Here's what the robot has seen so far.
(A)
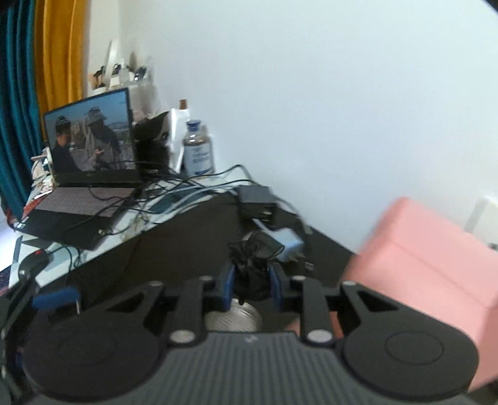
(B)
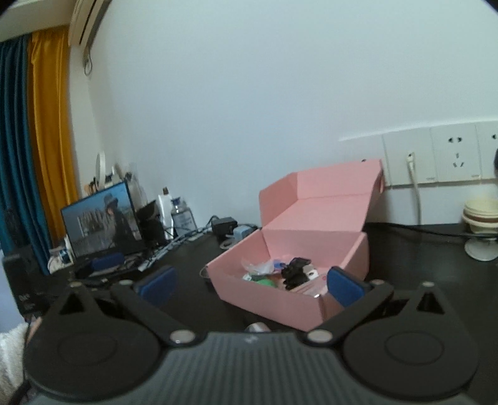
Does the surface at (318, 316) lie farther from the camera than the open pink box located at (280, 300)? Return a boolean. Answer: False
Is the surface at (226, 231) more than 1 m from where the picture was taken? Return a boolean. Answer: False
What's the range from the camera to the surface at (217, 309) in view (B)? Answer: 0.294 m.
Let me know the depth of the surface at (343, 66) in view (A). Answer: 0.246 m.
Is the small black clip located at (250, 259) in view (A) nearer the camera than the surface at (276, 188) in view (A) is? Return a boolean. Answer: True
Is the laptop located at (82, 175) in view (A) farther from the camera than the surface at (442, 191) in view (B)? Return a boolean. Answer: True
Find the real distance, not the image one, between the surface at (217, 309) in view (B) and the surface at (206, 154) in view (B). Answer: 0.462 m.
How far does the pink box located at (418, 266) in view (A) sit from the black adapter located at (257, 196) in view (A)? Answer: 0.264 m.
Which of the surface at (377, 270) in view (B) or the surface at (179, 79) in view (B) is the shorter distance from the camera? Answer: The surface at (377, 270) in view (B).
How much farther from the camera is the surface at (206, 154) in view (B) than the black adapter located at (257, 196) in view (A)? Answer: 0.268 m.
